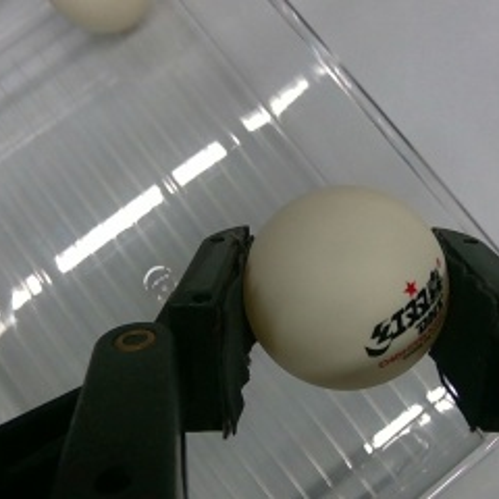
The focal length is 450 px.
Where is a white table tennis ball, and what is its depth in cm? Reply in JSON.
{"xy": [344, 290], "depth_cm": 7.9}
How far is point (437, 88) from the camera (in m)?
0.19
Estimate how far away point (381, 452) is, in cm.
17.5
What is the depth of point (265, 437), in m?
0.18
